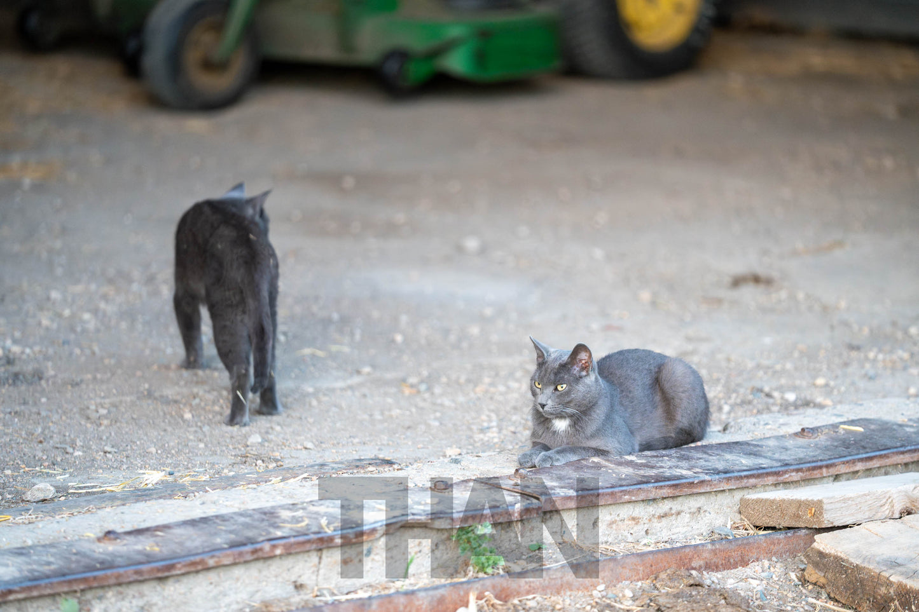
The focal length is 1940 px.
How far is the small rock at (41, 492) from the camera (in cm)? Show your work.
Opposite edges: (23, 495), (56, 490)
Real size ≈ 11.7 cm
Apparent size = sqrt((56 - 23)^2 + (495 - 490)^2) = 33 px
Depth = focal length * real size / apparent size = 1940 * 11.7 / 33 = 687.8 cm
